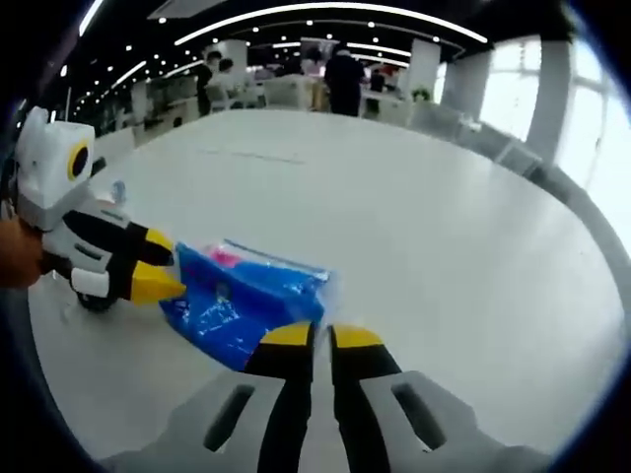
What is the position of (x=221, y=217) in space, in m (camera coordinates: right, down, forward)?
(-0.126, -0.019, 0.246)

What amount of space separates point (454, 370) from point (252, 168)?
406mm

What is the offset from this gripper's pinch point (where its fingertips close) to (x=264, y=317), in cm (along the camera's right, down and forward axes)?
(-5.1, 0.6, 1.0)

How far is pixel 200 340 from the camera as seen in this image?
120mm

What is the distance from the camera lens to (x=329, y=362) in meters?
0.130

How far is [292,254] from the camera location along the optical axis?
208 mm

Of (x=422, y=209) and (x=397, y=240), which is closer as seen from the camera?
(x=397, y=240)

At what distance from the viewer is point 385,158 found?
1.448ft

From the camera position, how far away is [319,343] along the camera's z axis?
0.142 m

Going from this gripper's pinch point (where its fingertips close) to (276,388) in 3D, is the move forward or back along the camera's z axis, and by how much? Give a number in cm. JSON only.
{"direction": "back", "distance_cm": 7.5}

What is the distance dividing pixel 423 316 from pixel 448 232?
5.84 inches

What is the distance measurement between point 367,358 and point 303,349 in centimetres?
2.7

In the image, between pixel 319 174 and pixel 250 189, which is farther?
pixel 319 174

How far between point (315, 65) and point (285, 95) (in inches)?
46.01

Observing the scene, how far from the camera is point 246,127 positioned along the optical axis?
0.601 metres

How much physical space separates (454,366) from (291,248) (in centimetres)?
19.4

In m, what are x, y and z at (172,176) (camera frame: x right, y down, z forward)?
(-0.295, -0.111, 0.332)

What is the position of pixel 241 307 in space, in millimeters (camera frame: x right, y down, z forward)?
(-59, 57, 142)

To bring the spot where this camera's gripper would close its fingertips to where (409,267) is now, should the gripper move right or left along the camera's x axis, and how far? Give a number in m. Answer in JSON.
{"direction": "right", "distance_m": 0.083}

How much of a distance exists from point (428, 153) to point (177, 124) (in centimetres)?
542.3

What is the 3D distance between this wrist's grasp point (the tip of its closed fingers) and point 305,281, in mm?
43

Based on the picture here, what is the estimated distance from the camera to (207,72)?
2202mm

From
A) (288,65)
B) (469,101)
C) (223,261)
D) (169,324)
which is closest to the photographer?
(169,324)

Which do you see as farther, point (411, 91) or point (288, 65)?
point (411, 91)

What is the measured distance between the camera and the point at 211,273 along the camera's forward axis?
147mm

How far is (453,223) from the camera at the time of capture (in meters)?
0.272

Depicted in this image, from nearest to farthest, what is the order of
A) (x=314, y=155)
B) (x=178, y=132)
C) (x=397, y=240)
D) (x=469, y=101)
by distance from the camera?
1. (x=397, y=240)
2. (x=314, y=155)
3. (x=178, y=132)
4. (x=469, y=101)
